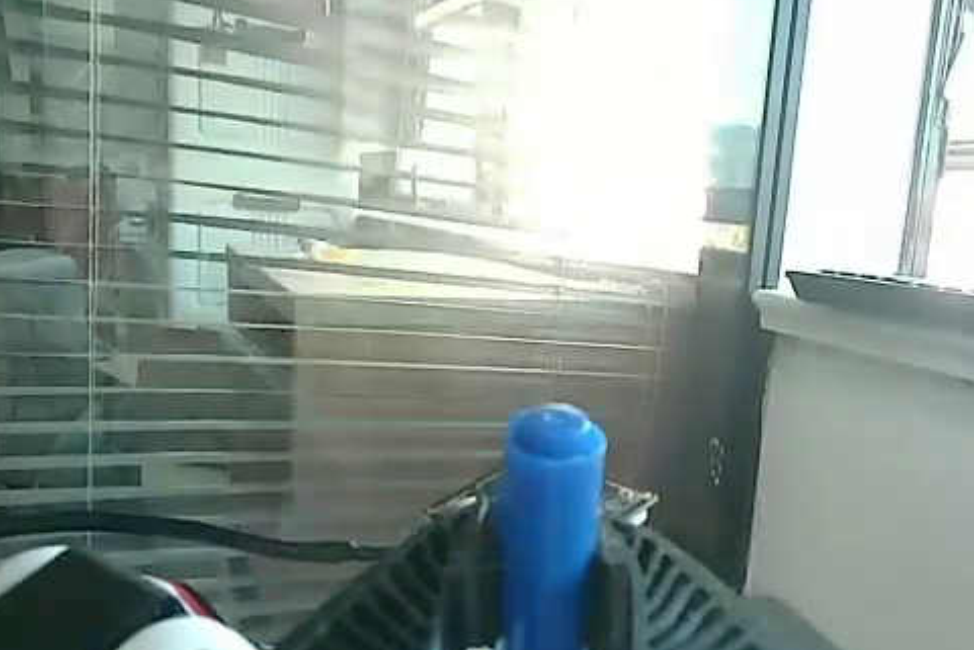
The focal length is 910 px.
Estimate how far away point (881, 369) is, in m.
0.69
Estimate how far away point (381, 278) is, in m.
0.67
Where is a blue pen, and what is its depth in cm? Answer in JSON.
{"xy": [553, 482], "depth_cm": 11.1}
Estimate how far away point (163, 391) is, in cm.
61.8
